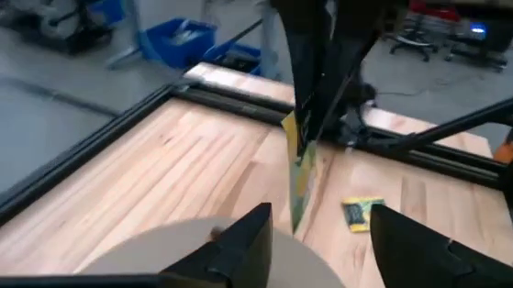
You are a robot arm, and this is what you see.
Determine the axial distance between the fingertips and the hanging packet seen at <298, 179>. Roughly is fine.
2 inches
